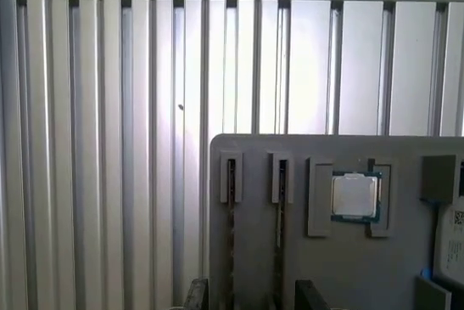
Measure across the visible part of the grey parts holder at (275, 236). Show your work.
Real size: about 17.0 cm
Opposite edges: (209, 253), (430, 256)
Size in pixels = sqrt((430 - 209)^2 + (256 - 253)^2) = 221 px
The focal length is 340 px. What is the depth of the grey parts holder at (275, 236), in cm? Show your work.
Depth = focal length * real size / size in pixels = 340 * 17.0 / 221 = 26.2 cm
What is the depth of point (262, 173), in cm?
24.9
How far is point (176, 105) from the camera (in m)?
0.255
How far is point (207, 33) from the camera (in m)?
0.250
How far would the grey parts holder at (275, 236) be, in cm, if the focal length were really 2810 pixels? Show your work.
Depth = focal length * real size / size in pixels = 2810 * 17.0 / 221 = 216.2 cm
